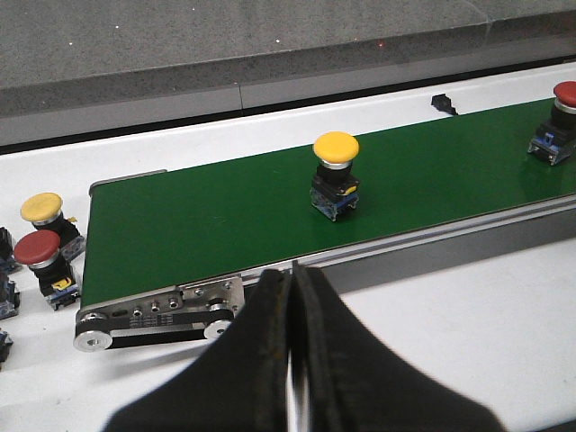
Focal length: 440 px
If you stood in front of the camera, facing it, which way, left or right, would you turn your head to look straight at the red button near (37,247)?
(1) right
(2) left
(1) right

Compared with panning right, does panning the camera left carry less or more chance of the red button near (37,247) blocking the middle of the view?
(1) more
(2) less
(1) more

